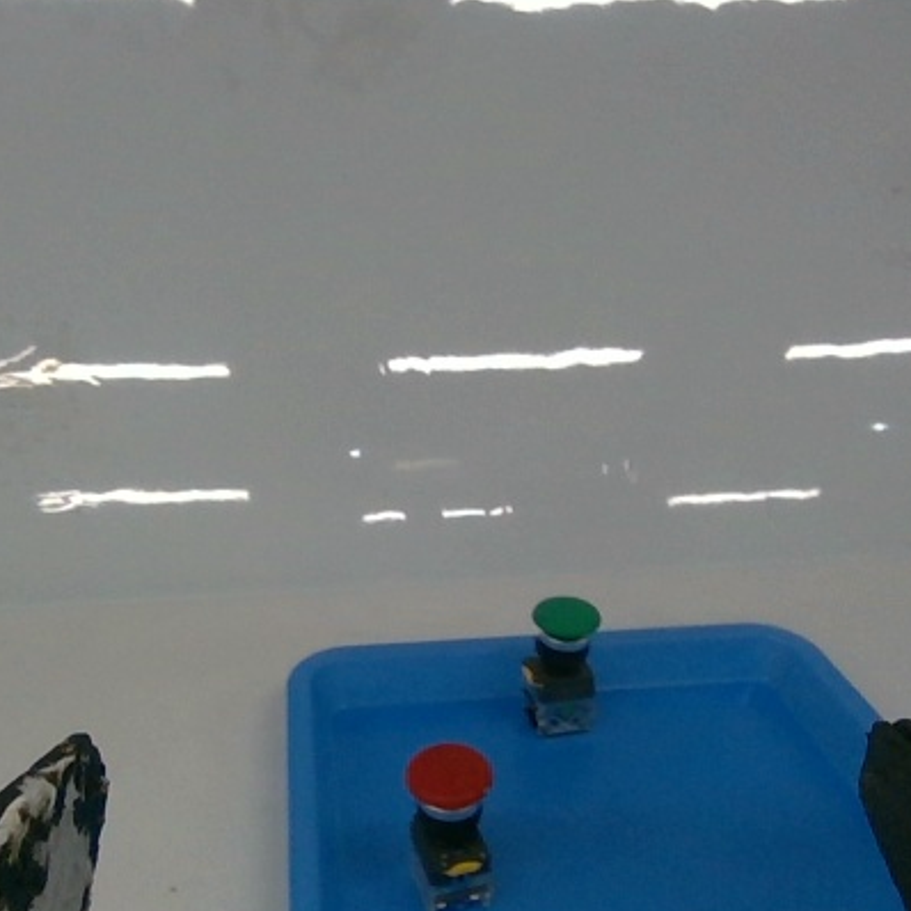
How far must I push the gripper forward so the fingertips line up with the round red-capped push button @ x=449, y=774 (cm)?
=> 22.2 cm.
how far forward along the gripper's pointing direction is the green-capped button @ x=566, y=619 relative to the finger tips
[cm]
=> 34.9 cm.
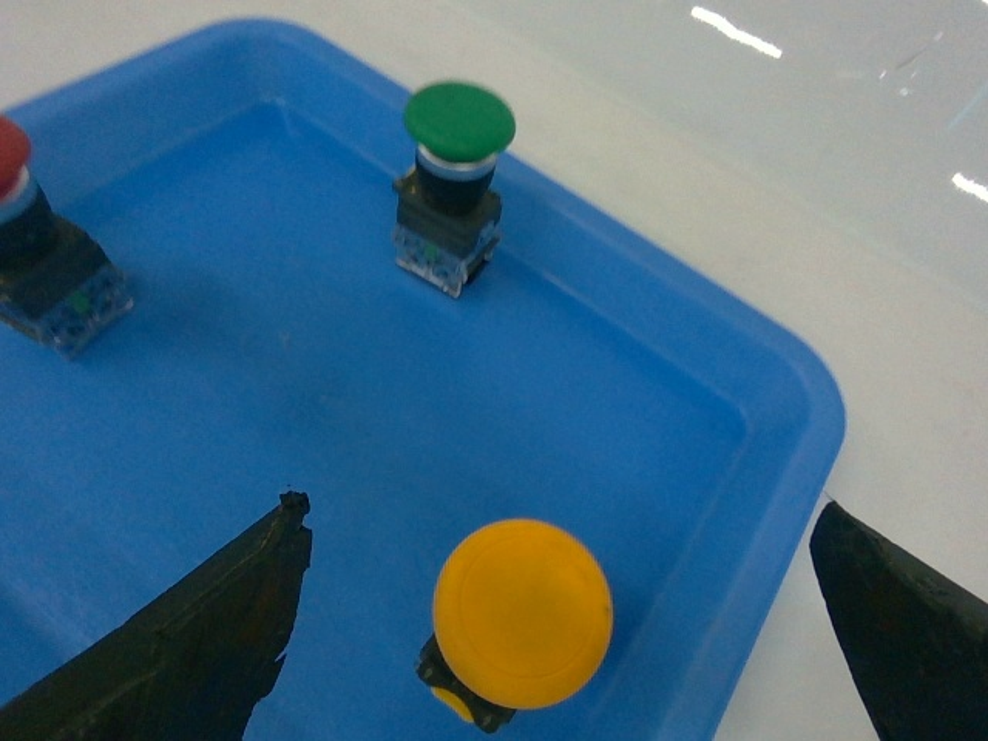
How far must I push the gripper forward so the fingertips line up with the yellow cap @ x=522, y=616 (cm)?
=> 1.0 cm.
how far forward along the gripper's pointing direction is the red button @ x=16, y=145 relative to the finger tips
[cm]
=> 10.6 cm.
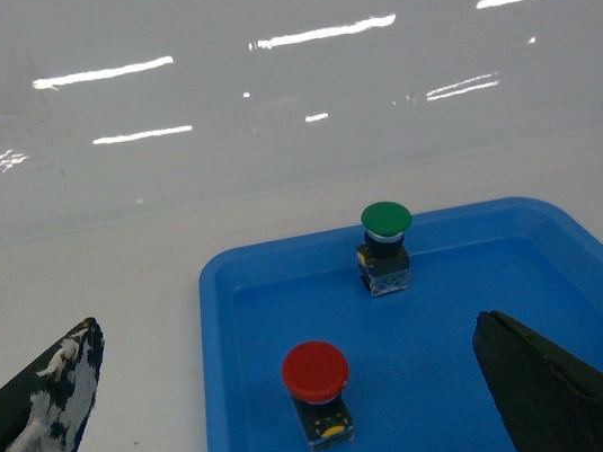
How far must I push the gripper forward so the fingertips line up with the round red-capped push button @ x=316, y=371 (cm)?
=> 10.8 cm.
how far forward along the gripper's pointing direction is the green-capped button @ x=386, y=219 relative to the finger tips
[cm]
=> 23.6 cm.
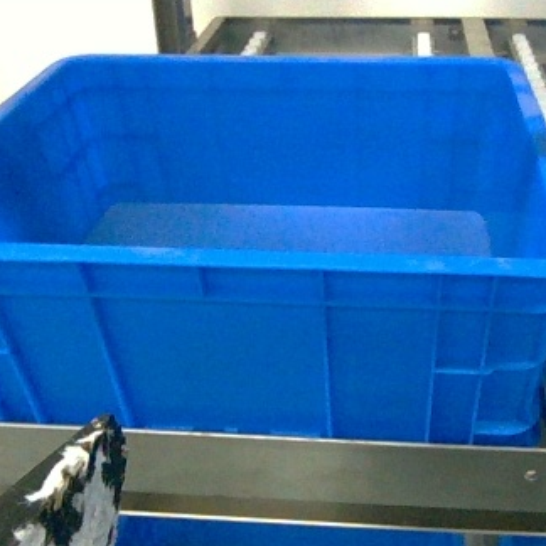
How far must I push the gripper forward so the fingertips line up with the blue box @ x=73, y=283 (cm)?
=> 26.1 cm.
